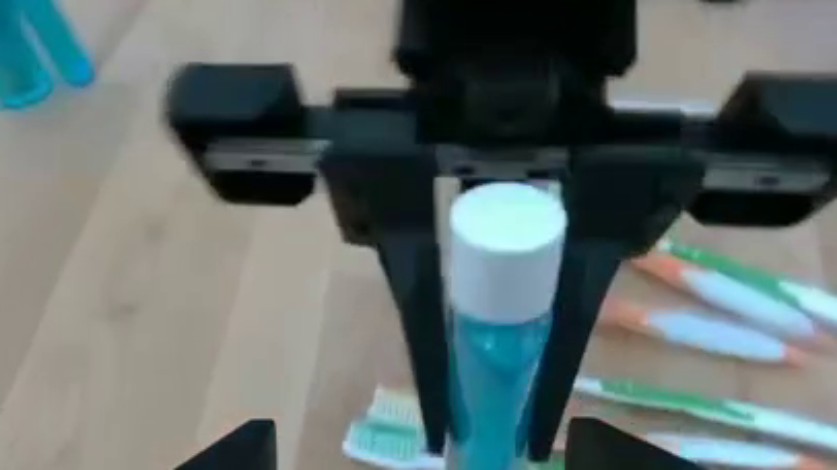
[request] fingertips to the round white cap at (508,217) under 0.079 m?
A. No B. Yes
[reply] B
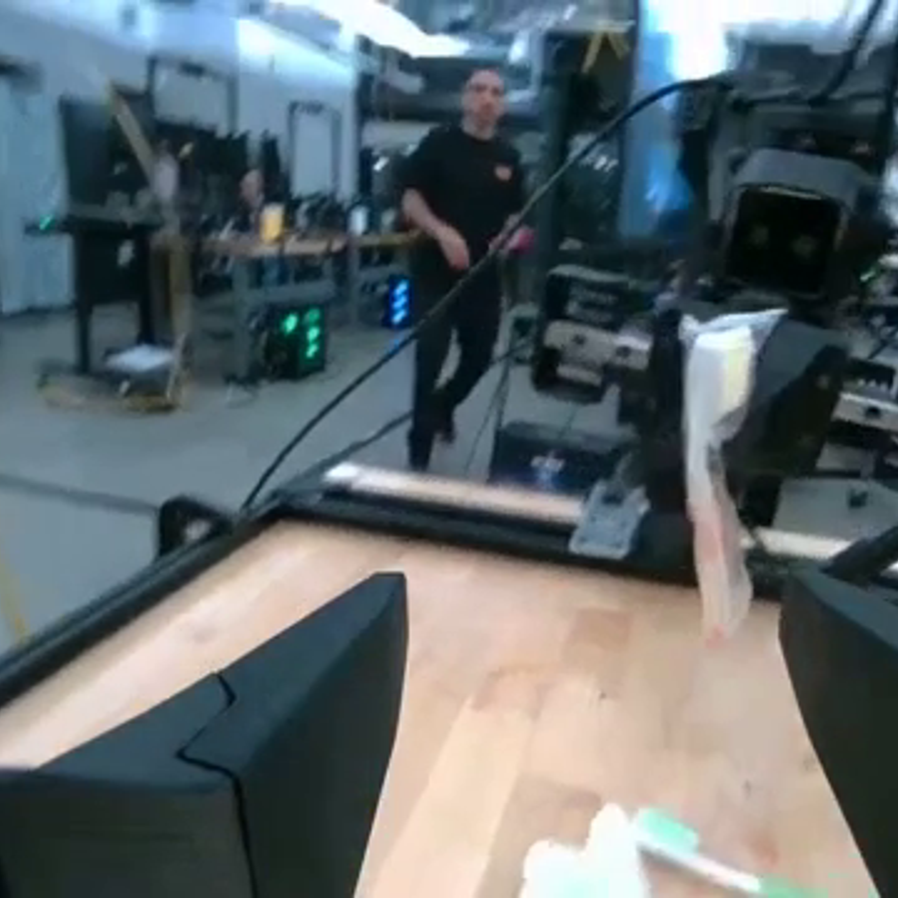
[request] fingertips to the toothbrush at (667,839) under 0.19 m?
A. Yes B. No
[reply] B
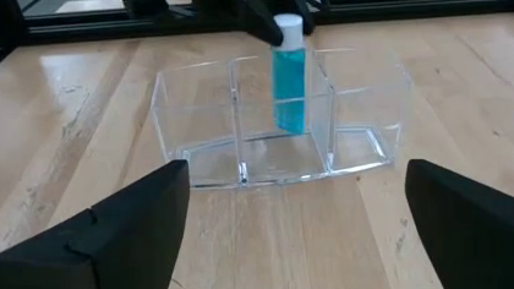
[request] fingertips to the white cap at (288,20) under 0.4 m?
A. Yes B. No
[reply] A
